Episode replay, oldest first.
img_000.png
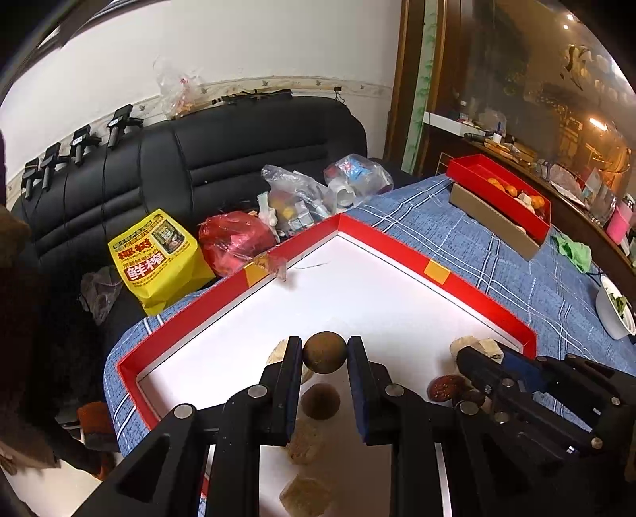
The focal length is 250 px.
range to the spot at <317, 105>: 92.1 cm
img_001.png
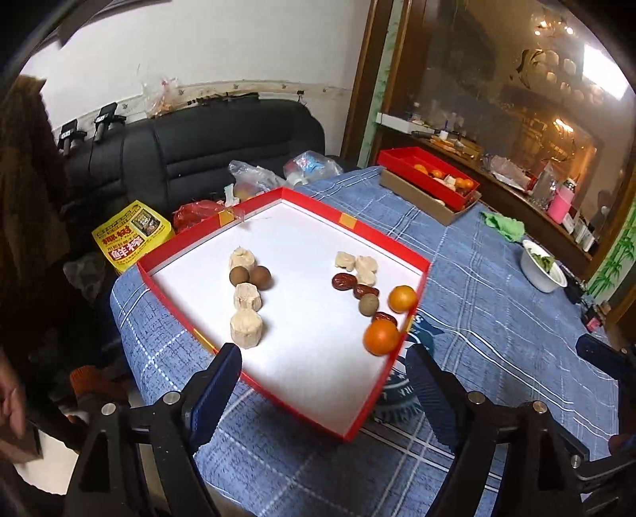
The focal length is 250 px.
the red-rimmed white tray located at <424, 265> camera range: 32.2 cm
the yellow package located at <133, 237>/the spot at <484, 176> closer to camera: the yellow package located at <133, 237>
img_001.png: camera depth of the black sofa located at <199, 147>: 86.4 cm
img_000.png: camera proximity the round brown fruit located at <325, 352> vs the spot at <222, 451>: the spot at <222, 451>
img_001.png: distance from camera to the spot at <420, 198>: 48.6 cm
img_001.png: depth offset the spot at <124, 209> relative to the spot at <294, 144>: -46.4 cm
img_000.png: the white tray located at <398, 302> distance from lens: 22.0 cm
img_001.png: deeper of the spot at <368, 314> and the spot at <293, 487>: the spot at <368, 314>
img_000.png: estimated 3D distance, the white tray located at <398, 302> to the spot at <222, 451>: 19.8 cm
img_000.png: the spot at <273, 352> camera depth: 15.2 cm
